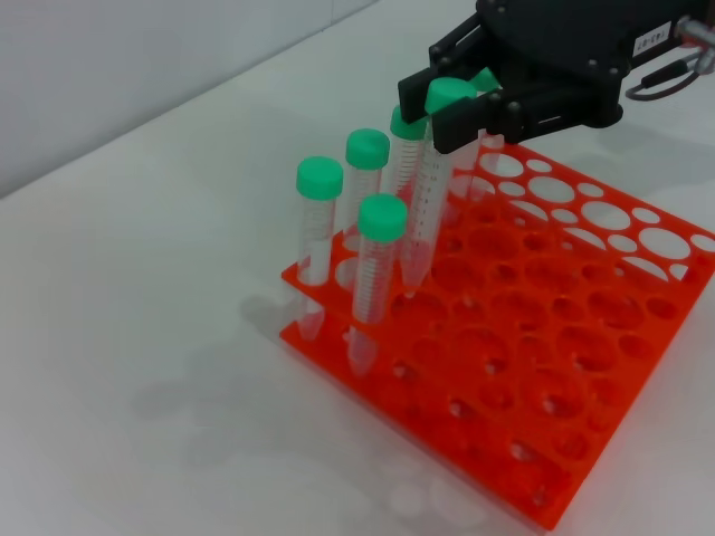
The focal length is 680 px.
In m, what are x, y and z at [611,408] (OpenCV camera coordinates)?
(0.120, 0.063, 0.315)

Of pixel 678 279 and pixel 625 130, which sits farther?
pixel 625 130

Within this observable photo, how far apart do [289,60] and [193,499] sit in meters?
0.424

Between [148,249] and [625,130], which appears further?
[625,130]

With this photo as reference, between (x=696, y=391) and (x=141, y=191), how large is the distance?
0.360 metres

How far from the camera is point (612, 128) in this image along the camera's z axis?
57.5 cm

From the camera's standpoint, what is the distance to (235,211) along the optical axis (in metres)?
0.452

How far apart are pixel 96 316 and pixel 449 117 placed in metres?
0.223

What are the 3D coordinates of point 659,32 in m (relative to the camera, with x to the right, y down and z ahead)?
(0.128, -0.099, 0.285)

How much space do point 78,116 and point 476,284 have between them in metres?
0.299

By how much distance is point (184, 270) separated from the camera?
0.407 metres

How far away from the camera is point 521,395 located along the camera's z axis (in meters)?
0.321

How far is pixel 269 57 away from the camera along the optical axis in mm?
616

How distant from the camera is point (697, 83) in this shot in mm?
659

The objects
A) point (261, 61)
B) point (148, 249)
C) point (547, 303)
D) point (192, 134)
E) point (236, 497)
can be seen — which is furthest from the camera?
point (261, 61)

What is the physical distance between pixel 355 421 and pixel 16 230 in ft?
0.795

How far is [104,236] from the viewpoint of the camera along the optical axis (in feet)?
1.384

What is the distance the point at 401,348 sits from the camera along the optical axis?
31.4 cm

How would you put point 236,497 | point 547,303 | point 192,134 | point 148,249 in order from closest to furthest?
1. point 236,497
2. point 547,303
3. point 148,249
4. point 192,134

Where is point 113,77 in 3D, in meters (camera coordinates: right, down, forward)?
(-0.166, -0.136, 0.482)

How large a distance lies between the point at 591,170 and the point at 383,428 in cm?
29.5

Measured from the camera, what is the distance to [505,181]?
1.398ft

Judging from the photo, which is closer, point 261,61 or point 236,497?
point 236,497
